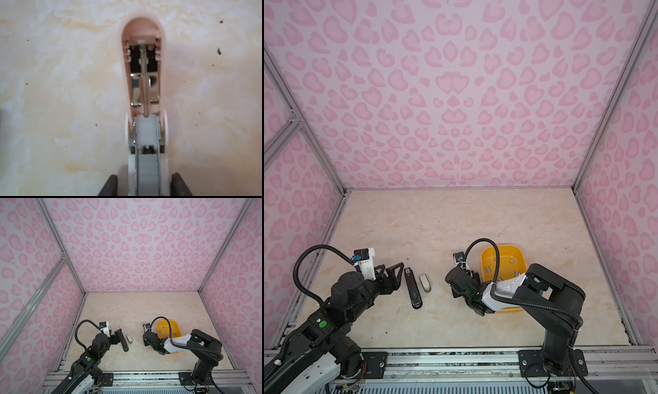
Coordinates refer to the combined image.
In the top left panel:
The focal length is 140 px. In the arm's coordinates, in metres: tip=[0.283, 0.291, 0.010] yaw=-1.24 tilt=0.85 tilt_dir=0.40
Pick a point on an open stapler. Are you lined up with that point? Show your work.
Open stapler: at (145, 98)
Spot straight below the gripper: (141, 182)
Gap right in the image ≈ 0.004 m
Gap up in the image ≈ 0.044 m
Image right, in the arm's axes = (cos(yaw), sin(yaw)) = (cos(-1.24), sin(-1.24)) = (0.325, -0.946)
Image up, in the arm's axes = (-sin(yaw), cos(yaw)) = (0.946, 0.325)
Move = gap right × image right + gap up × image up = 0.004 × (0.325, -0.946) + 0.044 × (0.946, 0.325) = (0.043, 0.011) m
New position = tip + move = (0.283, 0.291) + (0.043, 0.011) = (0.326, 0.302) m
Length of the move = √(0.043² + 0.011²) = 0.044 m
Lined up (within 0.02 m)? 0.044 ≥ 0.02, so no
